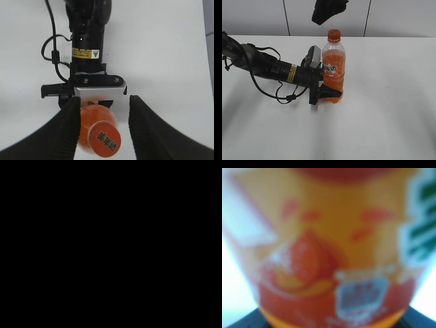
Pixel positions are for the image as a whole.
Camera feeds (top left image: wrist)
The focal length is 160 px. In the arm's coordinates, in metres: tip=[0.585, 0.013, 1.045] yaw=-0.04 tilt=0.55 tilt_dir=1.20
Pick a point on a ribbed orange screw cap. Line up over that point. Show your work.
Ribbed orange screw cap: at (107, 142)
Spot straight below the gripper: (89, 100)
Gap right in the picture ≈ 0.006 m
Gap up in the picture ≈ -0.033 m
Picture right, in the arm's axes = (cos(yaw), sin(yaw)) = (cos(-0.04), sin(-0.04)) = (0.999, -0.040)
Picture up, in the arm's axes = (-sin(yaw), cos(yaw)) = (0.040, 0.999)
Move = gap right × picture right + gap up × picture up = 0.006 × (0.999, -0.040) + (-0.033) × (0.040, 0.999) = (0.005, -0.033) m
Target = tip + move = (0.585, 0.013) + (0.005, -0.033) = (0.590, -0.020) m
Distance to move = √(0.005² + (-0.033)²) = 0.033 m
Lined up before the move (within 0.02 m)? 0.033 ≥ 0.02, so no
